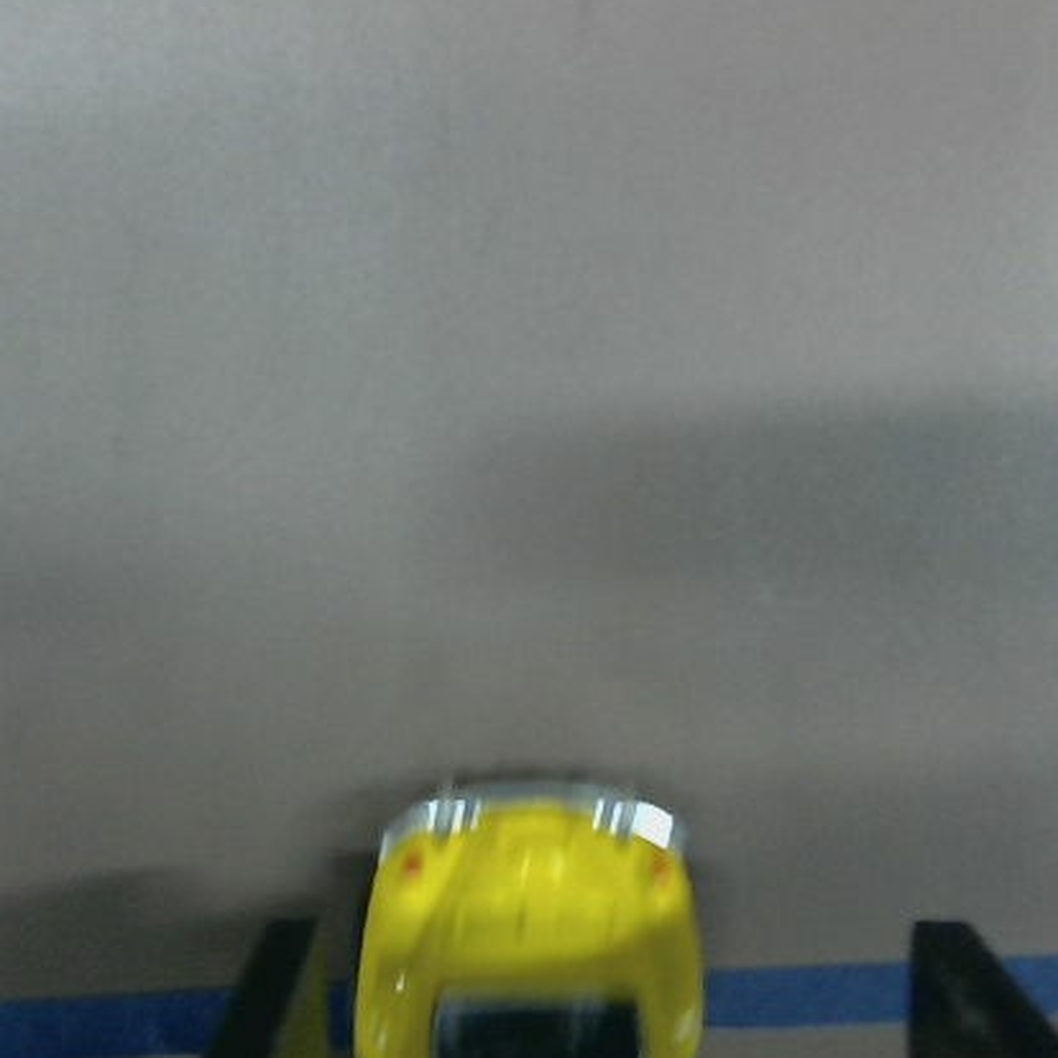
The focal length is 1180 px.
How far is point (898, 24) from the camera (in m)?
0.17
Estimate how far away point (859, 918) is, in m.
0.19
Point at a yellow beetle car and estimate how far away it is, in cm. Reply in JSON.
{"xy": [530, 972], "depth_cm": 15.6}
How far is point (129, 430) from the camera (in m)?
0.17
